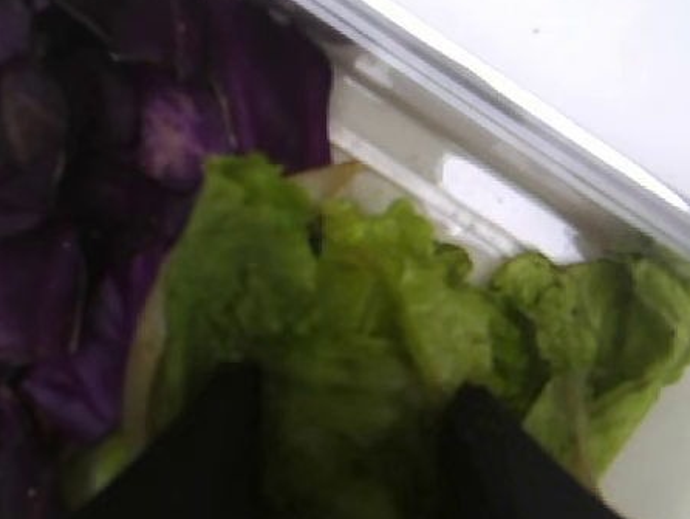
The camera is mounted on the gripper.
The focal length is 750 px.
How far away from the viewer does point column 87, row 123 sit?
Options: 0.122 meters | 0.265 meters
0.122 meters
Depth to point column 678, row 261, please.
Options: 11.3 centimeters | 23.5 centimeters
11.3 centimeters
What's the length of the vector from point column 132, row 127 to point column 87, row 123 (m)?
0.007 meters
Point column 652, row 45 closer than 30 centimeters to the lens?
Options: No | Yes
Yes
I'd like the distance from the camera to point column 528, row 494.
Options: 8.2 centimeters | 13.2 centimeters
8.2 centimeters
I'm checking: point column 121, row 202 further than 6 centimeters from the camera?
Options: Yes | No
Yes
